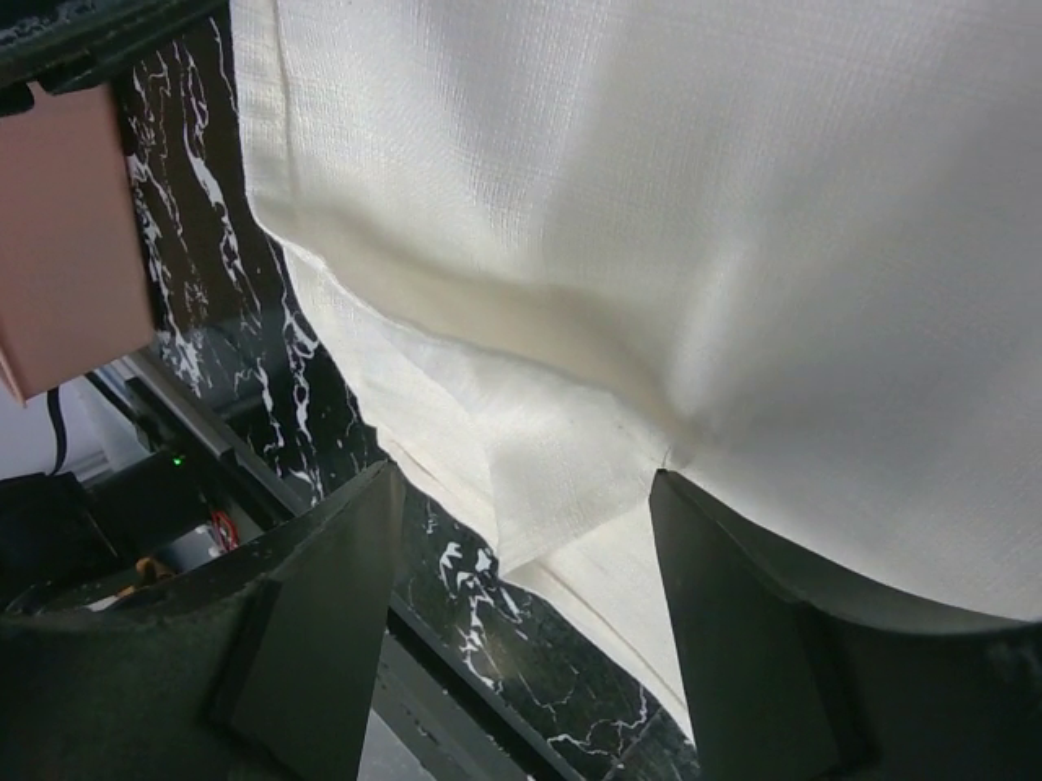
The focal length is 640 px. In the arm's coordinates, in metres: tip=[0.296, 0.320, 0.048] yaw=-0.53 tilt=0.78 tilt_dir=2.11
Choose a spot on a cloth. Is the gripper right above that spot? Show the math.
Cloth: pixel (606, 243)
Where the gripper would land: (595, 427)
Error right in the image ≈ -0.004 m
Error up in the image ≈ 0.048 m
Image right, in the arm's axes = (cos(yaw), sin(yaw)) = (cos(-0.53), sin(-0.53)) = (0.863, -0.506)
Image up, in the arm's axes = (-sin(yaw), cos(yaw)) = (0.506, 0.863)
Move = error right * image right + error up * image up = -0.004 * (0.863, -0.506) + 0.048 * (0.506, 0.863) = (0.021, 0.043) m
Target = tip + move = (0.296, 0.320) + (0.021, 0.043) = (0.317, 0.363) m
Length of the move = sqrt(0.021^2 + 0.043^2) = 0.048 m
Lined up (within 0.02 m)? 0.048 >= 0.02, so no
